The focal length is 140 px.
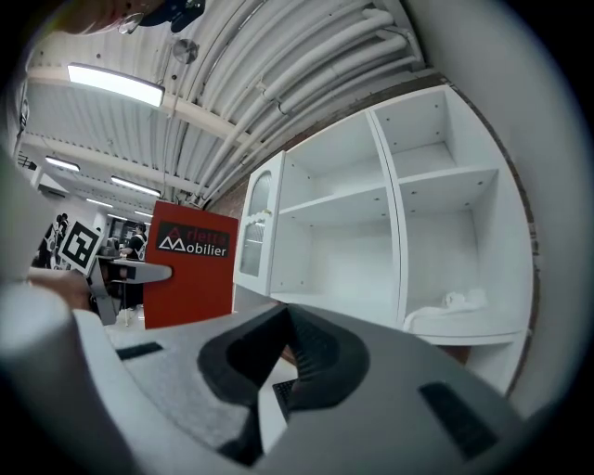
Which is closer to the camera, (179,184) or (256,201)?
(256,201)

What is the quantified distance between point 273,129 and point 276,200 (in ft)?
3.542

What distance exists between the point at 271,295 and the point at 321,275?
0.862ft

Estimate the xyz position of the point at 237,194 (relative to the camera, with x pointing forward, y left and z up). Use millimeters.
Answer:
(1871, 789, 595)

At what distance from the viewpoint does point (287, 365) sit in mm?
591

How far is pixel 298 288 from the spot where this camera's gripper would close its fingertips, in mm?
531

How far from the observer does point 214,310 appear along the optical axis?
24.1 cm

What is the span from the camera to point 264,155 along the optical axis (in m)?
1.552

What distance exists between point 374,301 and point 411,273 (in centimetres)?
17.2

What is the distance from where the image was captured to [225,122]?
1.276 meters

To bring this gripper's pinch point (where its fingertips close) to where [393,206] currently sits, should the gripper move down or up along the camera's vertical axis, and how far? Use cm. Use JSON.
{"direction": "up", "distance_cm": 12.1}

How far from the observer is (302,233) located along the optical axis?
651mm

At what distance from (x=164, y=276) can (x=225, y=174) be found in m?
2.046

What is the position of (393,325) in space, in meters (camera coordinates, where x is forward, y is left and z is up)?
(0.223, -0.209, -0.184)

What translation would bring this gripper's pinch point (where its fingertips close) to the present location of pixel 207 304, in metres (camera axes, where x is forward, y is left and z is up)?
(0.126, 0.159, -0.081)

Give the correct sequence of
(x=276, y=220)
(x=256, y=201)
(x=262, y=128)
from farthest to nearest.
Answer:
(x=262, y=128) → (x=256, y=201) → (x=276, y=220)

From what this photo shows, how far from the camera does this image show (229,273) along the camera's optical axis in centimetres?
27.4

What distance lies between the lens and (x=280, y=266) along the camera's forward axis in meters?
0.541

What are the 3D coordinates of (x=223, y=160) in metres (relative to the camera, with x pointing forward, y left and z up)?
(1.872, 1.066, 1.157)

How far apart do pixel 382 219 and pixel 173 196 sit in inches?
173.69

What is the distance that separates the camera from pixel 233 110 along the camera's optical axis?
1.166 m

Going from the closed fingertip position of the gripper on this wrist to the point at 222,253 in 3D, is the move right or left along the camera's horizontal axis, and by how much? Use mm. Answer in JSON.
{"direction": "left", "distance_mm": 137}

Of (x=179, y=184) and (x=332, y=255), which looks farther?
(x=179, y=184)

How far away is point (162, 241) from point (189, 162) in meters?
2.782

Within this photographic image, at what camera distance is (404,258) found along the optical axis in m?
0.242

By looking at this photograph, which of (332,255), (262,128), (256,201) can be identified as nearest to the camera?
(332,255)

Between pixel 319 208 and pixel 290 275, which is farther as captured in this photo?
pixel 290 275
